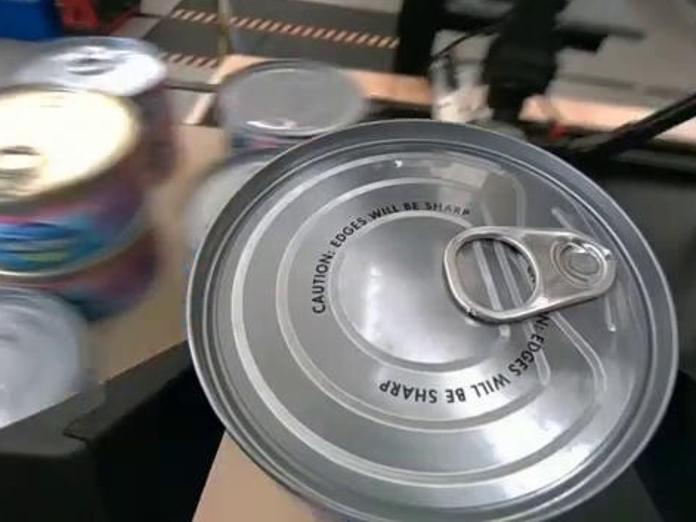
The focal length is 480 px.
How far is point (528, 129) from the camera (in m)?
0.638
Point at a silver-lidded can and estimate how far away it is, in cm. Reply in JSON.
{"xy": [116, 65], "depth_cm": 28.1}
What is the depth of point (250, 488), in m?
0.193
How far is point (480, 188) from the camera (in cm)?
9.5
